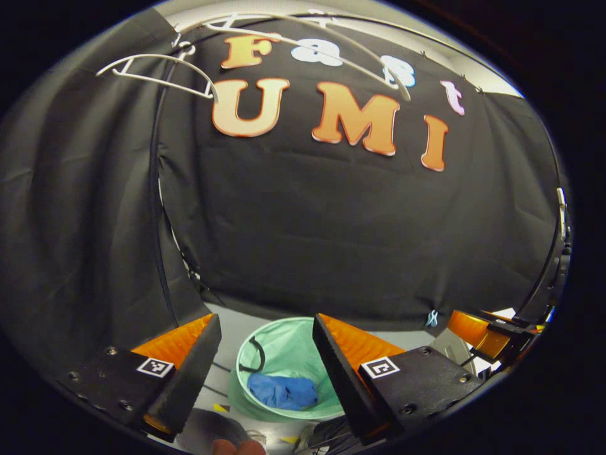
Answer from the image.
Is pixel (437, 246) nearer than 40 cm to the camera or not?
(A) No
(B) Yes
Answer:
A
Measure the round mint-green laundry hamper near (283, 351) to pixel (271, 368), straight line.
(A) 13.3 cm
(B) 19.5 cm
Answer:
A
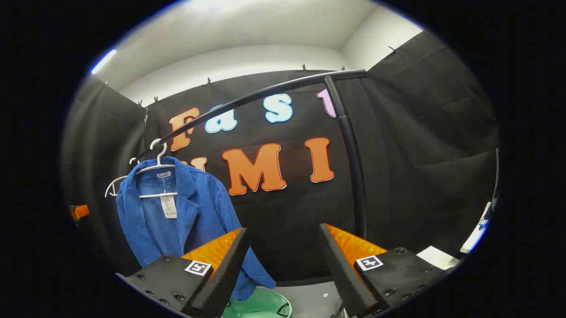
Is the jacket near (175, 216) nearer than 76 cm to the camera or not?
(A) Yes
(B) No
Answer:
A
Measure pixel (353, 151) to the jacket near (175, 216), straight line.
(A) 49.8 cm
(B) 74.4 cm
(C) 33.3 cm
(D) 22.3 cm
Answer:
A
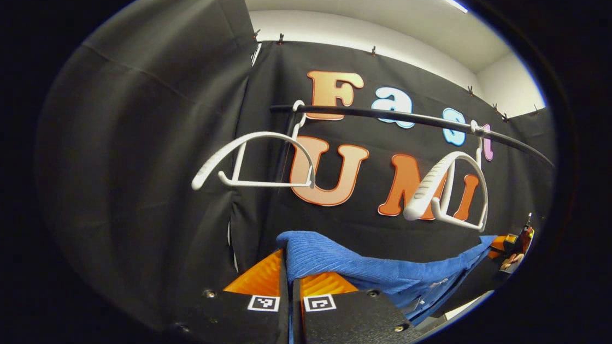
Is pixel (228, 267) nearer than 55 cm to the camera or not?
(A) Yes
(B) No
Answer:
B
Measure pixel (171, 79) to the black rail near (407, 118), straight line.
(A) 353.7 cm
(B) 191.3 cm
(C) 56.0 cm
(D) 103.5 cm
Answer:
C
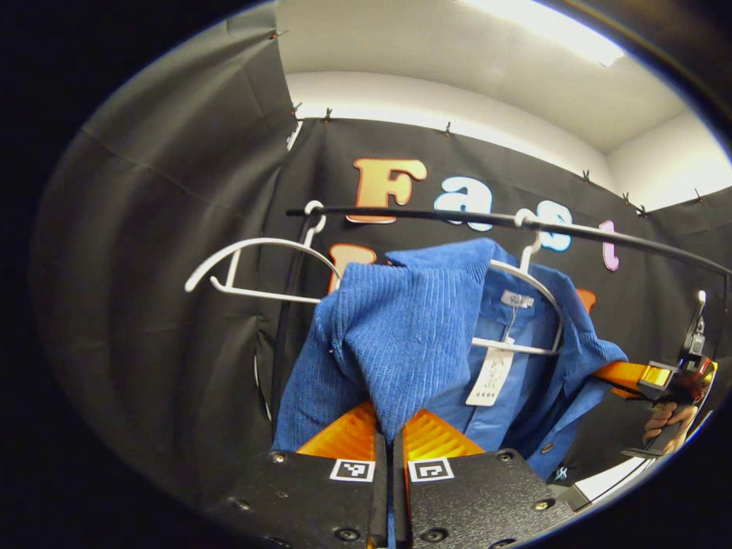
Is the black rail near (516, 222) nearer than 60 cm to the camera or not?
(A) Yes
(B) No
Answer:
A
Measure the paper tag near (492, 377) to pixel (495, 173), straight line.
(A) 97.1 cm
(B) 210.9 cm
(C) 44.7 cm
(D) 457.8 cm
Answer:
A
